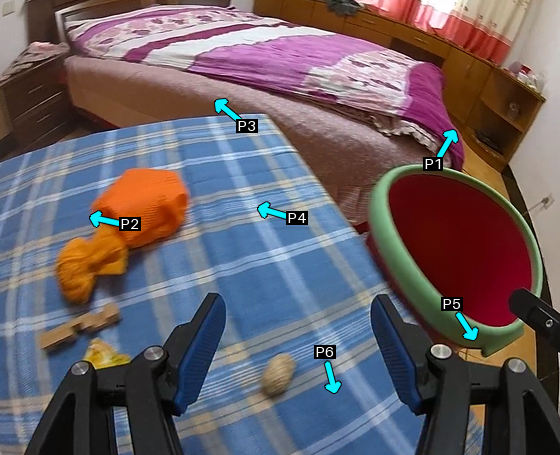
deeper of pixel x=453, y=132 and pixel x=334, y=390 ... pixel x=453, y=132
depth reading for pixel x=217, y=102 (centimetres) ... 74.2
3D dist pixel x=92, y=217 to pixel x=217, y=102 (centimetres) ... 62.5
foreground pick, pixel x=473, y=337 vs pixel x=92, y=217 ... pixel x=473, y=337
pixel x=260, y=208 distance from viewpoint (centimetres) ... 27.1
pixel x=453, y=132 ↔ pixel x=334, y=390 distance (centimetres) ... 70.6
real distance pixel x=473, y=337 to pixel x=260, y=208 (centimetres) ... 23.7
